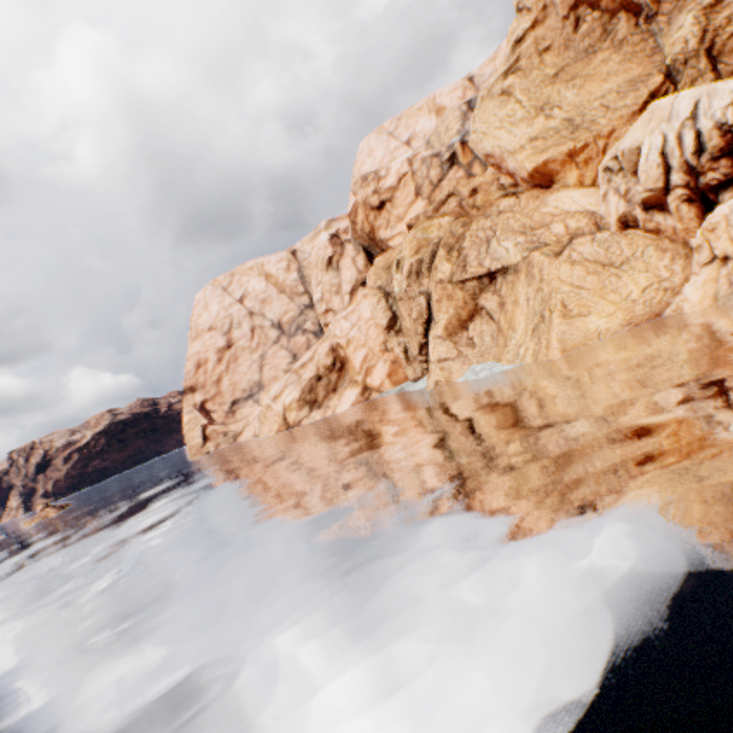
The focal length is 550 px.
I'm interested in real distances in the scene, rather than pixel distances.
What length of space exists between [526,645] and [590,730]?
7.67ft

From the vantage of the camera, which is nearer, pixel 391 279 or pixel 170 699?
pixel 170 699

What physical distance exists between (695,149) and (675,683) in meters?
40.6

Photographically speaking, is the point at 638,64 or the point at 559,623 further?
the point at 638,64

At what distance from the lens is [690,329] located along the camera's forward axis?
103 ft

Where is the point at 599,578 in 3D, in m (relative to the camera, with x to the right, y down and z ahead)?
(4.60, 4.24, 10.75)

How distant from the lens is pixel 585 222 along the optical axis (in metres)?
48.5

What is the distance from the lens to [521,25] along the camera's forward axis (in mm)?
51237

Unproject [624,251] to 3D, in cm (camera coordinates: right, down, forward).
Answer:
(1962, -849, 4423)

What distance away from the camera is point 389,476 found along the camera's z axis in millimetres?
25333

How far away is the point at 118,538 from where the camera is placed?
38593mm

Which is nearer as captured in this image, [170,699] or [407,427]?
[170,699]

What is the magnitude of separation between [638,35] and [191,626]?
50.3m

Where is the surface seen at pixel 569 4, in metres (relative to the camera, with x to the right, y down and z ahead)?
(15.70, -27.86, 47.24)

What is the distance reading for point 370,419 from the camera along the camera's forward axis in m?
47.4

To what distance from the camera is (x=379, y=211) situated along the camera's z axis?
74098 millimetres

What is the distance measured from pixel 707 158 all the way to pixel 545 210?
13981 mm

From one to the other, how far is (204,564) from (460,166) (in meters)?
59.3

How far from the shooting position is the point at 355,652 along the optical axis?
11.4 m

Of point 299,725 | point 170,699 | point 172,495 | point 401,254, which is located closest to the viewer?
point 299,725

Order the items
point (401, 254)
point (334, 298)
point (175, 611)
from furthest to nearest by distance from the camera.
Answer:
point (334, 298) → point (401, 254) → point (175, 611)

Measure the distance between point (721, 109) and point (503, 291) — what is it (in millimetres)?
18661

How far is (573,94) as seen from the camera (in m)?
49.3
